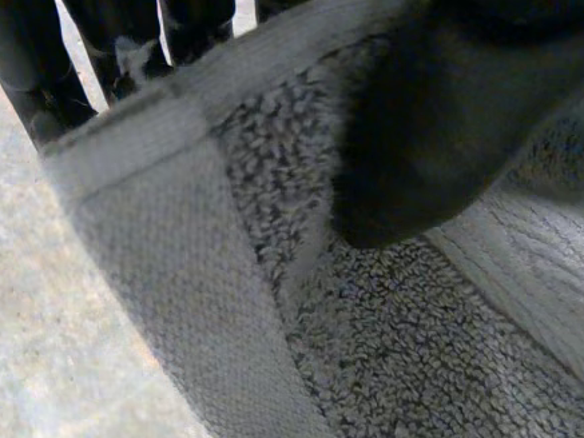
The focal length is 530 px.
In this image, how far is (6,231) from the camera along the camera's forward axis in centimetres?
53.1

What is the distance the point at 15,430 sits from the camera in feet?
1.766

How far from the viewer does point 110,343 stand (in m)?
0.572

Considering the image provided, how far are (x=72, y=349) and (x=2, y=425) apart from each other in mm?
108

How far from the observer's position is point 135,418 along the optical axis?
22.06 inches

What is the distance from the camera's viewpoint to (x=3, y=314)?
533 millimetres

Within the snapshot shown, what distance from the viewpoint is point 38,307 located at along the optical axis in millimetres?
544

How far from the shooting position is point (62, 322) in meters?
0.553

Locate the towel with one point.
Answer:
[417,370]

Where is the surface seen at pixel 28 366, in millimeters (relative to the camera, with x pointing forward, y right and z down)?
(543, -284, 159)

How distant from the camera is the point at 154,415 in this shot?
566 mm

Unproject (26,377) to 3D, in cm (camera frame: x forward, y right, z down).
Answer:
(54.3, -28.7, 17.1)
